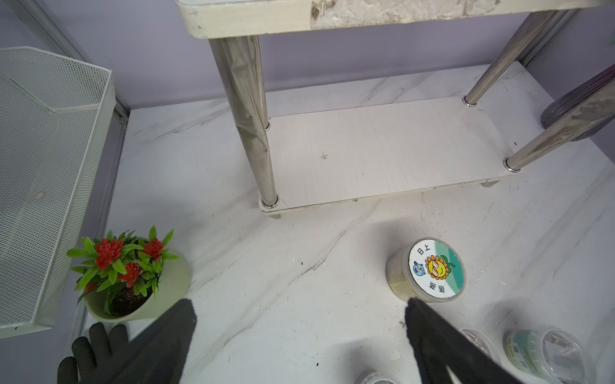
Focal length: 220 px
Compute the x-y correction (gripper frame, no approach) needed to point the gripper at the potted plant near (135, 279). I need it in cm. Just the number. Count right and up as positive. -20.7, -12.7
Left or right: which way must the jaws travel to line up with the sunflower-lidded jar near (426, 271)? right
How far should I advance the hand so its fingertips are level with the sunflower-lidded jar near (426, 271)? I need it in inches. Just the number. 6.3
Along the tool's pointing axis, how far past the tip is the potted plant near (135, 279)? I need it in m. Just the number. 0.130
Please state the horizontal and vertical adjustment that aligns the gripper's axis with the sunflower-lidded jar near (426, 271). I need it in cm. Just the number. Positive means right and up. 17.5, -14.6
